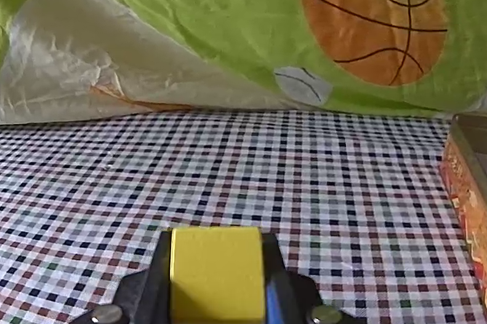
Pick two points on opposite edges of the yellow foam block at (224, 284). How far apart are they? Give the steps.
Physical size ≈ 2.4 cm
Edge pixels: (170, 284), (263, 284)
Size in pixels = 263 − 170 = 93 px
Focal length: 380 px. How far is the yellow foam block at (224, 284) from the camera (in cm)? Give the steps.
Depth = focal length × physical size / size in pixels = 380 × 2.4 / 93 = 9.8 cm
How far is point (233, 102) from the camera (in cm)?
41.0
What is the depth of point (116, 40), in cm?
37.2
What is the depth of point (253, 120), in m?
0.401
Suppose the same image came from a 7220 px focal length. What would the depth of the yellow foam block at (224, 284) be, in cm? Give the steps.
Depth = focal length × physical size / size in pixels = 7220 × 2.4 / 93 = 186.3 cm
